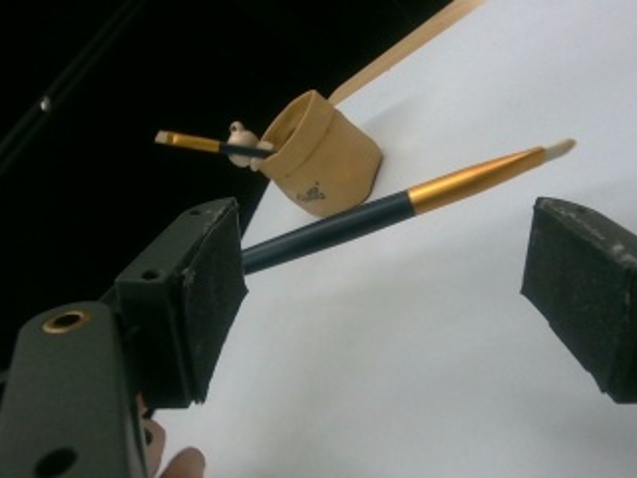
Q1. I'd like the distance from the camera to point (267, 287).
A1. 39.4 cm

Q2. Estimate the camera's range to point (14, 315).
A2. 94.1 cm

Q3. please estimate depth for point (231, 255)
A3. 10.1 cm

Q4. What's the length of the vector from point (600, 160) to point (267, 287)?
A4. 28.4 cm

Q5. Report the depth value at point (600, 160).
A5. 17.9 cm

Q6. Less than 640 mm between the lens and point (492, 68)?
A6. yep

